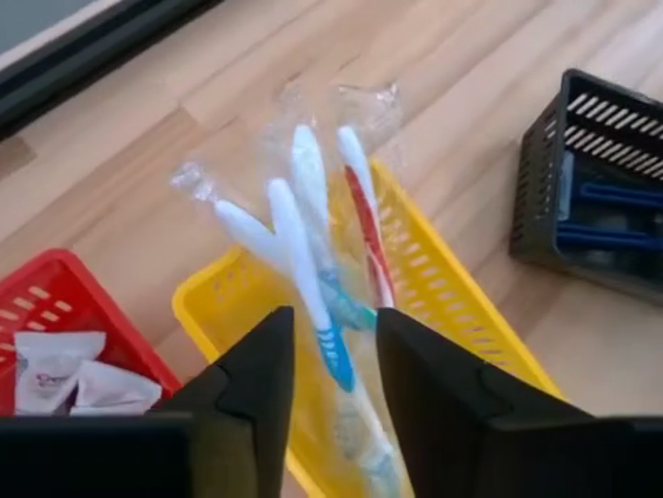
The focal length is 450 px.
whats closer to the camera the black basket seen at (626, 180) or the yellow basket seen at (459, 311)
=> the yellow basket
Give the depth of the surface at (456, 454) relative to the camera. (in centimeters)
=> 6.6 centimeters
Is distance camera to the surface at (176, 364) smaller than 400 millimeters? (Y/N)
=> Y
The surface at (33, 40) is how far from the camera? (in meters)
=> 0.211 meters
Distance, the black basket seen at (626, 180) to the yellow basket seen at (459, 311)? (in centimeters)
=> 17.9 centimeters
